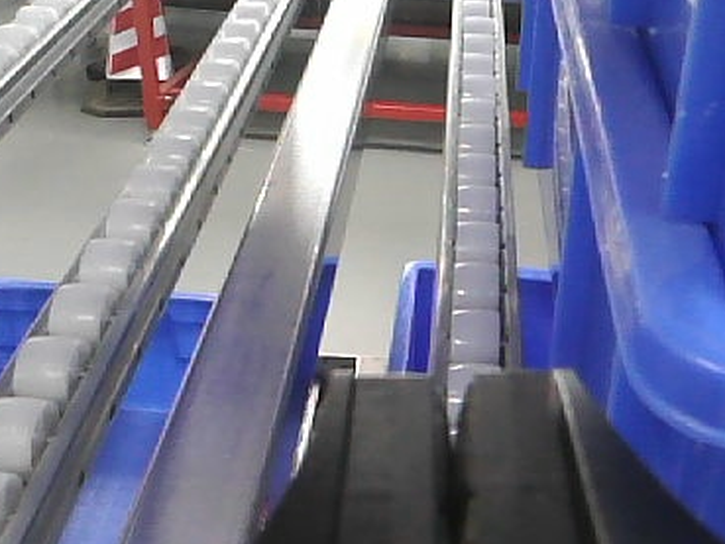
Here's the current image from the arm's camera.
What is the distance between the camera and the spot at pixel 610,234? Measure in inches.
8.1
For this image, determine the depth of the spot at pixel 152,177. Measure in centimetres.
59.8
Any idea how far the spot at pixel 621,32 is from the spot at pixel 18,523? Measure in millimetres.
278
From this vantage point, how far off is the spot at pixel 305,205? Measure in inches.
18.2
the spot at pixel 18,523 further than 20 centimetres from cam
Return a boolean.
True
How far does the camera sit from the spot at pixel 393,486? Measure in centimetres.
9.3
